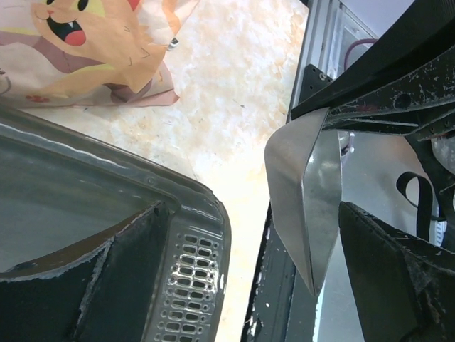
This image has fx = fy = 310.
Should the TCP slide left or right to align with the printed peach bag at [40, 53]? Answer: Left
Please report the distance between the lens and the printed peach bag. (in m) Answer: 0.246 m
